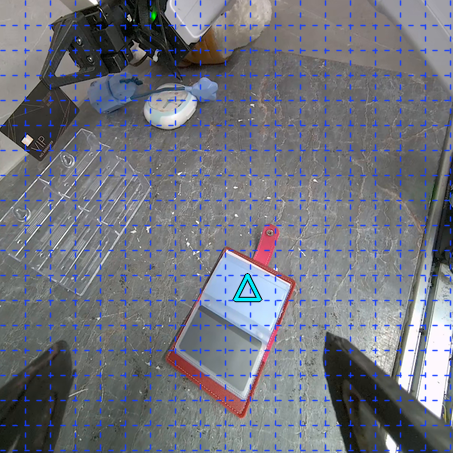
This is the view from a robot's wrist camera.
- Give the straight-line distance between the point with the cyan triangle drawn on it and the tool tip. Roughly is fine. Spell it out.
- Two hundred fifty-five millimetres.
